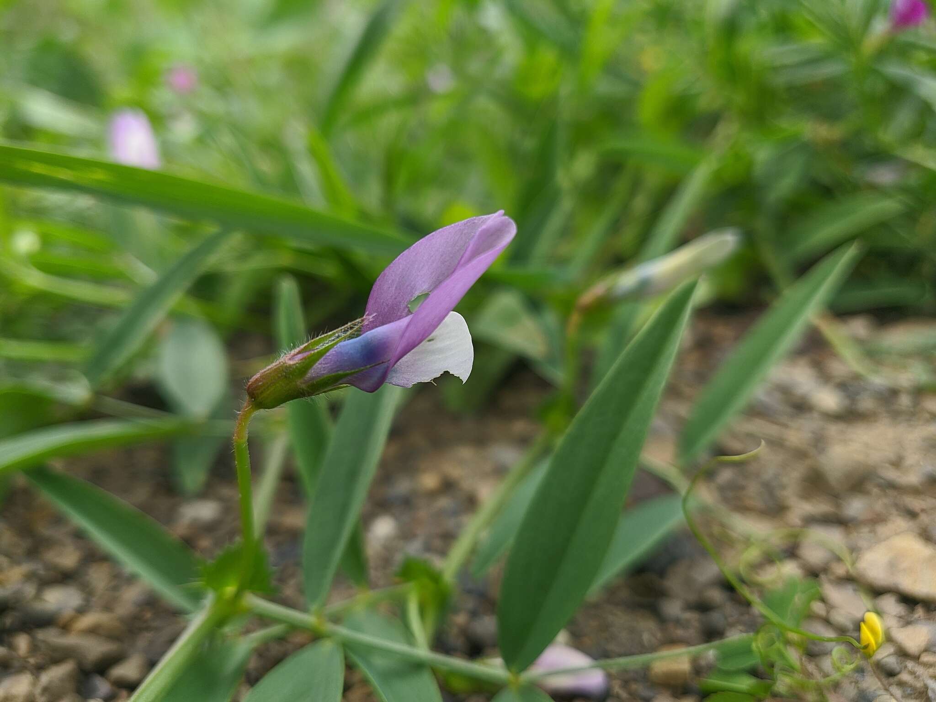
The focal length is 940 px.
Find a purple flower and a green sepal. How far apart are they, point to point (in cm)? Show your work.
Purple flower: pixel (395, 320), depth ≈ 6.2 cm
Green sepal: pixel (298, 369), depth ≈ 6.2 cm
Gap in the image plane ≈ 0.7 cm
Depth gap = 6.2 - 6.2 = 0.0 cm
Straight-line distance = sqrt(gap in the image plane^2 + depth gap^2) = sqrt(0.7^2 + 0.0^2) = 0.7 cm
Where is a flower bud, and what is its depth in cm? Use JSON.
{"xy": [663, 270], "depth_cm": 10.1}
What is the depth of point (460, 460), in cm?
11.9
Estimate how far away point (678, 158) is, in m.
0.13
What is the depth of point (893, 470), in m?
0.10
